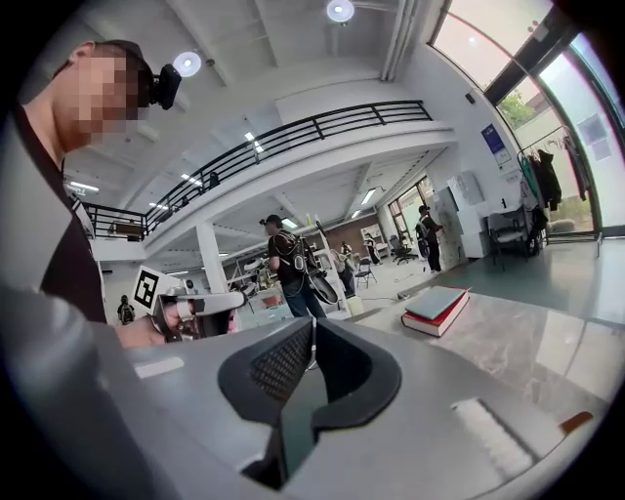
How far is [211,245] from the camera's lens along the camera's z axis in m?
2.37

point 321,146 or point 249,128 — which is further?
point 249,128

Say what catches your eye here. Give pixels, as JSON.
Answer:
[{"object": "pale marble table", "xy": [532, 345]}]

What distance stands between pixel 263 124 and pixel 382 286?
6.34 m

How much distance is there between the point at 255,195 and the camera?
7.277 ft

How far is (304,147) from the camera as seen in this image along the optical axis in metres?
2.07

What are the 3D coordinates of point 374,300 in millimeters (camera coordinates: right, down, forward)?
(1305, 1215, 3015)

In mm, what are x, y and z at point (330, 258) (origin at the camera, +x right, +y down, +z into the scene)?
(226, 193, 2176)

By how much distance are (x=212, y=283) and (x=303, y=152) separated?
2703 mm

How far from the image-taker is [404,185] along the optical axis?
439.2cm

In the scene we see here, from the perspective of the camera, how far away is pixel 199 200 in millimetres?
2192

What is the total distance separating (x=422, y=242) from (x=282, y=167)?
138.26 inches

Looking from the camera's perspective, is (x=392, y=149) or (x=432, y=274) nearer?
(x=392, y=149)

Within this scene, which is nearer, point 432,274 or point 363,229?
point 432,274

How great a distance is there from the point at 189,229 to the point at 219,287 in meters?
1.30

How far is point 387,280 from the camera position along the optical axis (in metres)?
3.93

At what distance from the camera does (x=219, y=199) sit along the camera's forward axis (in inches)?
88.80

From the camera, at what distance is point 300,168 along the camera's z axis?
214.9cm
